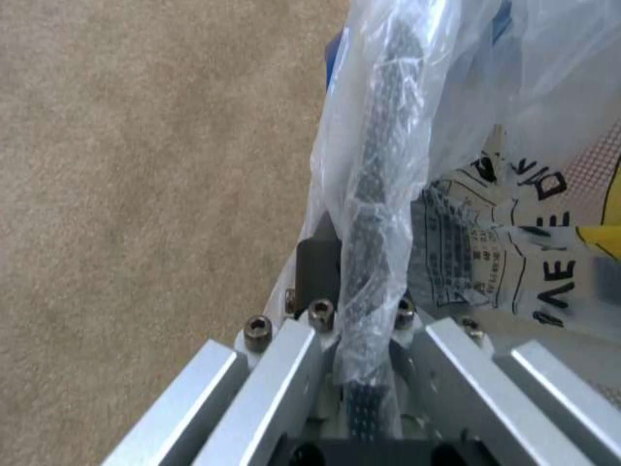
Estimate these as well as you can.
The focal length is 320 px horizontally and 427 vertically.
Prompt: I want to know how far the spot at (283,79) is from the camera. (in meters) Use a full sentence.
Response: The estimated depth of the spot at (283,79) from the camera is 0.526 meters.

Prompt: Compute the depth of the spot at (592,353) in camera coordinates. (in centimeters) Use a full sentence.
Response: From where the picture was taken, the spot at (592,353) is about 20.5 centimeters away.

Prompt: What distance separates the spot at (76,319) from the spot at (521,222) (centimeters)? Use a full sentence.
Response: The vector from the spot at (76,319) to the spot at (521,222) has a length of 46.1 centimeters.

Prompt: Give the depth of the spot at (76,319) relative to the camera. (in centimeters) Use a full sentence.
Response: The spot at (76,319) lies at roughly 36.6 centimeters from the camera.

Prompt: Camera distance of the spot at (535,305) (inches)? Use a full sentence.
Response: The camera is separated from the spot at (535,305) by 9.3 inches.

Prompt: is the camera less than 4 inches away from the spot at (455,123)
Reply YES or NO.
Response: NO

